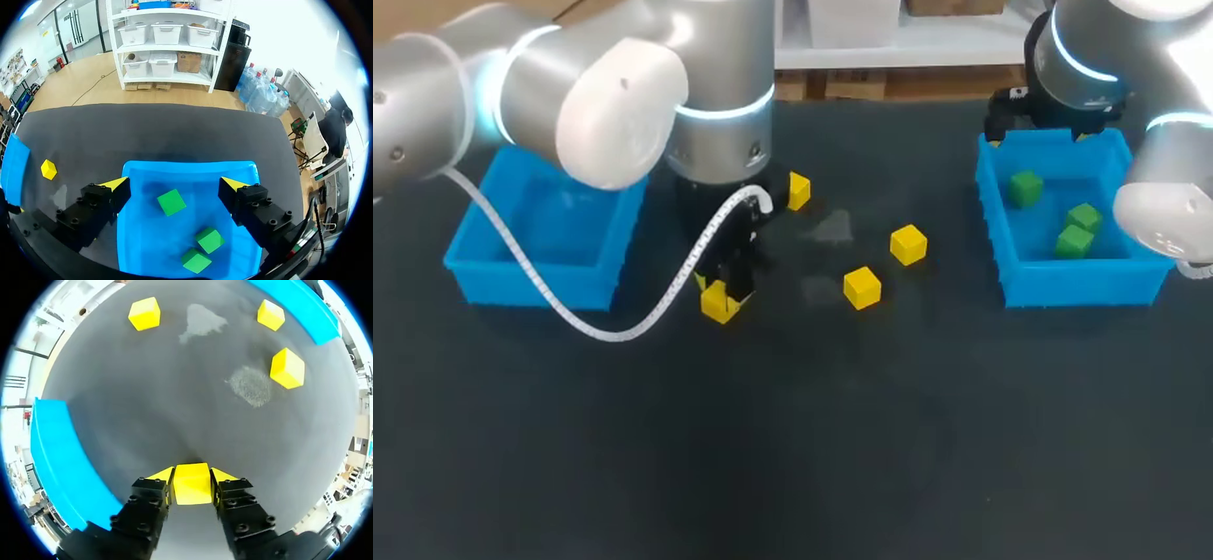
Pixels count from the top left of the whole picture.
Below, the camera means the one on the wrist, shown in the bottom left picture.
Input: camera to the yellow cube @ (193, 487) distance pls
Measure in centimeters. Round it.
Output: ~9cm.
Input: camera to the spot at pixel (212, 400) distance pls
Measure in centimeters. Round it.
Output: ~12cm.
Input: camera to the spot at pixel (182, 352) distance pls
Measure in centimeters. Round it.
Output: ~12cm.
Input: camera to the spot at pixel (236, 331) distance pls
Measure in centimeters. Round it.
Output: ~11cm.
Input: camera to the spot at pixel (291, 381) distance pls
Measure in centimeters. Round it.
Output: ~10cm.
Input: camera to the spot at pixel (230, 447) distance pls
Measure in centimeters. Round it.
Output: ~12cm.
